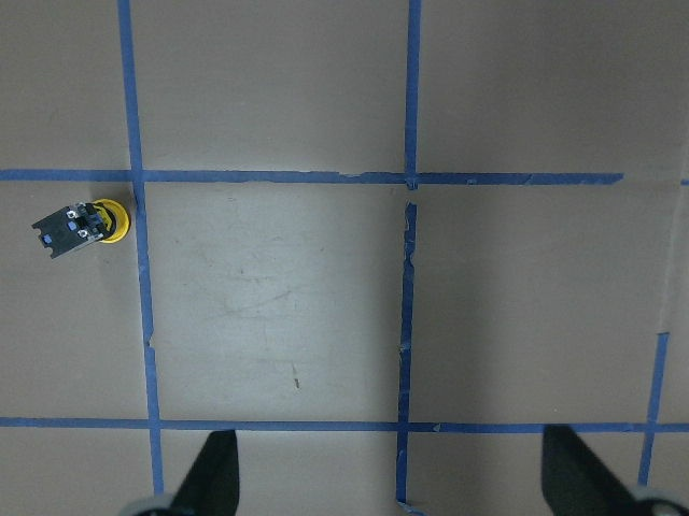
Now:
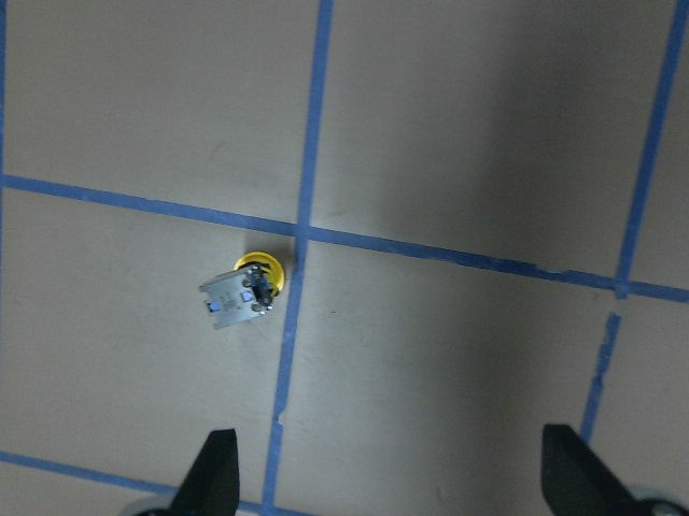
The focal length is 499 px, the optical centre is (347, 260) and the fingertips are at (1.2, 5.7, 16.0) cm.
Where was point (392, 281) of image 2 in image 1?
[222, 205]
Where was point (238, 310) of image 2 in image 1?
[67, 239]
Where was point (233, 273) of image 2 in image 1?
[62, 210]
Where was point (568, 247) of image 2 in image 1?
[361, 152]
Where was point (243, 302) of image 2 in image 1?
[70, 231]
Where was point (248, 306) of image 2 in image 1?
[74, 234]
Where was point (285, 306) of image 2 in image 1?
[136, 244]
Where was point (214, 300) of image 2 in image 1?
[47, 234]
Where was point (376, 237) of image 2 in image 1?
[201, 170]
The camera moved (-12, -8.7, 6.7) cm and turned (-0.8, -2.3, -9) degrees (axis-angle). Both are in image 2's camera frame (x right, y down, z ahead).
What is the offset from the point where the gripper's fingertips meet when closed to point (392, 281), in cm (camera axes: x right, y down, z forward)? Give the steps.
Same point in image 1: (222, 205)
Lens distortion: small
With the camera's turn undone = (222, 205) rotated by (0.8, 2.3, 9) degrees = (253, 181)
Disparity in x = 253 - 392 = -139 px
Pixels from centre = 253 - 347 = -94 px
Depth = (focal length * move right - pixels from centre * move ahead) / disparity = (499 * (-12) - (-94) * 6.7) / (-139) = (-5988 - (-629.8)) / (-139) = -5358.2 / (-139) = 38.5 cm
Right of the camera = (x - centre x) * depth / focal length = (392 - 347) * 38.5 / 499 = 3.5 cm
Down from the camera = (y - centre y) * depth / focal length = (281 - 260) * 38.5 / 499 = 1.6 cm
From the fingertips = (right, down, depth) - fingertips = (3.5, 1.6, 38.5) - (1.2, 5.7, 16.0) = (2.3, -4.1, 22.5) cm
Between the fingers? no
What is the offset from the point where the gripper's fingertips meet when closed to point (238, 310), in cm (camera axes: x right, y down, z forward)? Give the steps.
Same point in image 1: (67, 239)
Lens distortion: small
With the camera's turn undone = (67, 239) rotated by (0.8, 2.3, 9) degrees = (99, 191)
Disparity in x = 99 - 238 = -139 px
Pixels from centre = 99 - 347 = -248 px
Depth = (focal length * move right - pixels from centre * move ahead) / disparity = (499 * (-12) - (-248) * 6.7) / (-139) = (-5988 - (-1661.6)) / (-139) = -4326.4 / (-139) = 31.1 cm
Right of the camera = (x - centre x) * depth / focal length = (238 - 347) * 31.1 / 499 = -6.8 cm
Down from the camera = (y - centre y) * depth / focal length = (310 - 260) * 31.1 / 499 = 3.1 cm
From the fingertips = (right, down, depth) - fingertips = (-6.8, 3.1, 31.1) - (1.2, 5.7, 16.0) = (-8.0, -2.6, 15.1) cm
Between the fingers? no
